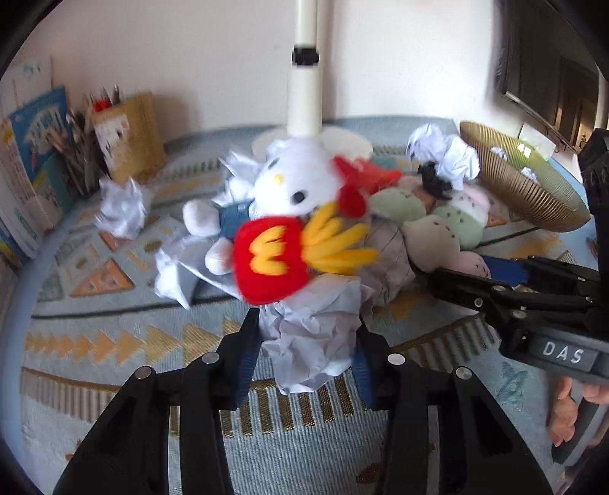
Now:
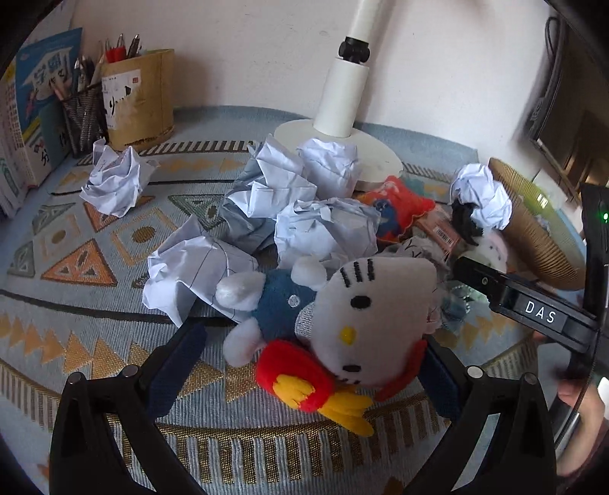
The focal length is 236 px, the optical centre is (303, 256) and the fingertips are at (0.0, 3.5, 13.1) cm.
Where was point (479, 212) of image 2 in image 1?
[443, 168]
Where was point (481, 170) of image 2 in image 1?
[429, 128]
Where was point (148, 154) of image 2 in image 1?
[147, 182]
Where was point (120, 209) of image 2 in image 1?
[131, 231]
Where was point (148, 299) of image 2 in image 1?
[156, 290]
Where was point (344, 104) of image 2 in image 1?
[307, 105]
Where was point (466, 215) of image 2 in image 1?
[432, 174]
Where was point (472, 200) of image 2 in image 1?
[428, 158]
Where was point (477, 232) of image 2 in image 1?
[447, 187]
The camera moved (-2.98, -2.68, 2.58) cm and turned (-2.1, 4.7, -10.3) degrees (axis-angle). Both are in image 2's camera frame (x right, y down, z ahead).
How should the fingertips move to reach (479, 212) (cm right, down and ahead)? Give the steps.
In image 1: (443, 168)
Lens distortion: too large to triangulate
Estimated depth ≈ 18.6 cm
Right of the camera ≈ 17.9 cm
Down from the camera ≈ -4.5 cm
Offset = (right, down, depth) - fingertips = (17.9, -4.5, 18.6) - (0.0, 3.5, 13.1) = (17.9, -8.0, 5.5) cm
If I closed now, would that point be between the fingertips? no
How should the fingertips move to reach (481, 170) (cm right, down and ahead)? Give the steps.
In image 1: (429, 128)
Lens distortion: too large to triangulate
Estimated depth ≈ 17.2 cm
Right of the camera ≈ 17.7 cm
Down from the camera ≈ -8.6 cm
Offset = (right, down, depth) - fingertips = (17.7, -8.6, 17.2) - (0.0, 3.5, 13.1) = (17.7, -12.1, 4.1) cm
If I closed now, would that point be between the fingertips? no
